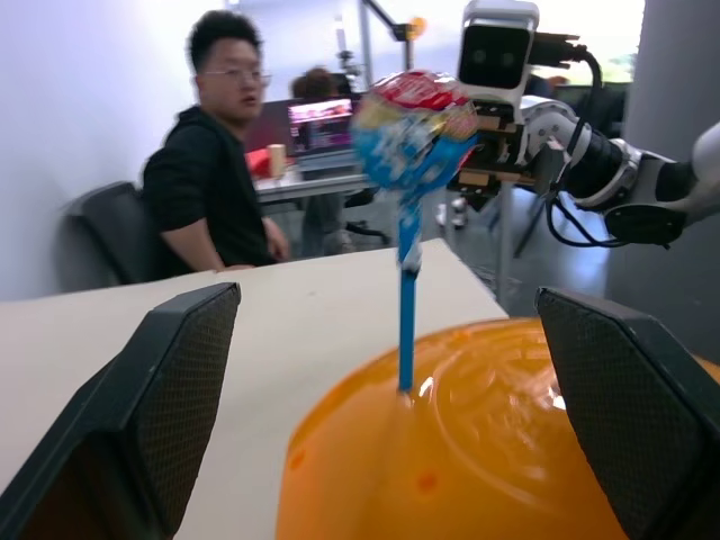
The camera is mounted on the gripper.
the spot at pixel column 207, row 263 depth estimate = 946 millimeters
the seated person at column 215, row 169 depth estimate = 989 millimeters
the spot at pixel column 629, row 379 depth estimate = 70 millimeters
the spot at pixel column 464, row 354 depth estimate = 139 millimeters
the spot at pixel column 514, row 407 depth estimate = 115 millimeters
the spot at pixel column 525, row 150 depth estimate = 335 millimeters
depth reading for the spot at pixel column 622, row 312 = 77 millimeters
